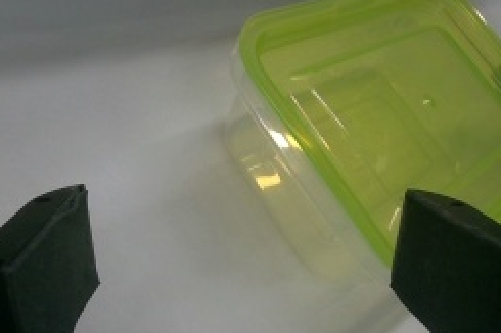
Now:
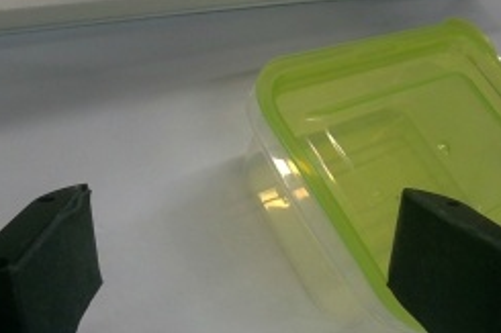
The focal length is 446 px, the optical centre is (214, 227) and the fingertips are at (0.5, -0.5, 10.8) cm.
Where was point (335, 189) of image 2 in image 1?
[326, 149]
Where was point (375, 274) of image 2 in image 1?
[373, 234]
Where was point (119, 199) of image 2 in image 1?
[101, 168]
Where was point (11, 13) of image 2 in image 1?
out of view
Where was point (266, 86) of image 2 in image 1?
[250, 44]
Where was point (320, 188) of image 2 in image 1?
[312, 149]
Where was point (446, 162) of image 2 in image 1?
[428, 119]
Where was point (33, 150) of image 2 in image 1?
[8, 113]
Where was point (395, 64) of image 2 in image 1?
[377, 20]
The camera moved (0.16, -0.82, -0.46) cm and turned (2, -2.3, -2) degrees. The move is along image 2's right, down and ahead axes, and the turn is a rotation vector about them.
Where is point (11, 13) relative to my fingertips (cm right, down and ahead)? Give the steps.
Same point in image 1: out of view, so can't triangulate
Estimated depth ~ 17.6 cm
Right of the camera ~ -8.1 cm
Down from the camera ~ -8.6 cm
Offset = (right, down, depth) - fingertips = (-8.1, -8.6, 17.6) - (0.5, -0.5, 10.8) = (-8.6, -8.1, 6.8) cm
Would the fingertips close on that exact spot? no
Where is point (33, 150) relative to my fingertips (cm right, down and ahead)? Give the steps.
Same point in image 1: (8, 113)
Lens distortion: small
Corrected for the turn = (8, 113) rotated by (-2, 2.3, 2) degrees = (35, 125)
Shift in y = 125 - 150 = -25 px
Pixels from centre = 125 - 227 = -102 px
Depth = (focal length * move down - pixels from centre * move ahead) / shift = (446 * (-0.82) - (-102) * (-0.46)) / (-25) = (-365.72 - 46.92) / (-25) = -412.64 / (-25) = 16.5 cm
Right of the camera = (x - centre x) * depth / focal length = (33 - 214) * 16.5 / 446 = -6.7 cm
Down from the camera = (y - centre y) * depth / focal length = (150 - 227) * 16.5 / 446 = -2.8 cm
Offset = (right, down, depth) - fingertips = (-6.7, -2.8, 16.5) - (0.5, -0.5, 10.8) = (-7.2, -2.3, 5.7) cm
Would the fingertips close on that exact spot? no
